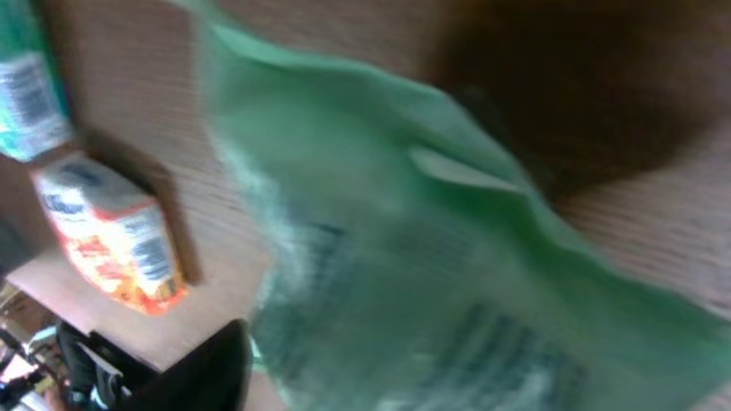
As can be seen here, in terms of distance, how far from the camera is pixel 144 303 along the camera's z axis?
0.622 ft

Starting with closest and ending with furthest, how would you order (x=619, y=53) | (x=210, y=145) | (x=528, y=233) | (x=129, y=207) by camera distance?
(x=619, y=53), (x=528, y=233), (x=210, y=145), (x=129, y=207)

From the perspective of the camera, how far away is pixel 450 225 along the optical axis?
78 millimetres

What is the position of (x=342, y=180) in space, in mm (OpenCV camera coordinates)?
(-4, -5, 83)

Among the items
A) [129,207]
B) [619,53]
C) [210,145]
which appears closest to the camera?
[619,53]

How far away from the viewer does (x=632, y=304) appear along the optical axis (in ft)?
0.237

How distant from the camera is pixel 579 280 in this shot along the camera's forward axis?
74 mm

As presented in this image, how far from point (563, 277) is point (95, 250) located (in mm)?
190

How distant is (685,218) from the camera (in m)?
0.062

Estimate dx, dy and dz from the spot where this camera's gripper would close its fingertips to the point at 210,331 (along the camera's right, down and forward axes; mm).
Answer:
(-96, 46, 140)

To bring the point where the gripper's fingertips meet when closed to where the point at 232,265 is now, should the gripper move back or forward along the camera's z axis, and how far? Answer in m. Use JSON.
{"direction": "forward", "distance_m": 0.068}

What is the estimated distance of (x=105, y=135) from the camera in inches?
6.08

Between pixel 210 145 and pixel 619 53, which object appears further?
pixel 210 145

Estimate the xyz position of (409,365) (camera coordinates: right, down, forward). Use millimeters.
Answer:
(11, 37, 85)

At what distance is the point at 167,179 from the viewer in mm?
148

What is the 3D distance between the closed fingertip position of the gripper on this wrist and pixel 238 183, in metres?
0.066

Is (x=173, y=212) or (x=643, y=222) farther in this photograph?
(x=173, y=212)

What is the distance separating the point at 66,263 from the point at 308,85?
15.16 inches

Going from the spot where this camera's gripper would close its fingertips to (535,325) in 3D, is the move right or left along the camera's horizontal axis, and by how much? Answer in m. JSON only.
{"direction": "right", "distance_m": 0.037}

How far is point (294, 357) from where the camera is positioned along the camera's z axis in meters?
0.094

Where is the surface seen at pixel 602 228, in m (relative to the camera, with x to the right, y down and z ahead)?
(0.046, 0.005, 0.070)

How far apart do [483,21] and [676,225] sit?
0.048 metres

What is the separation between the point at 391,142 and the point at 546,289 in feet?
0.146

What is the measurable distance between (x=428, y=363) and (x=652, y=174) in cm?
5.7

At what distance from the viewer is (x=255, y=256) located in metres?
0.147

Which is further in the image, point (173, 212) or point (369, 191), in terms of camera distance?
point (173, 212)

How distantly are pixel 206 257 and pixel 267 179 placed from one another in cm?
10.0
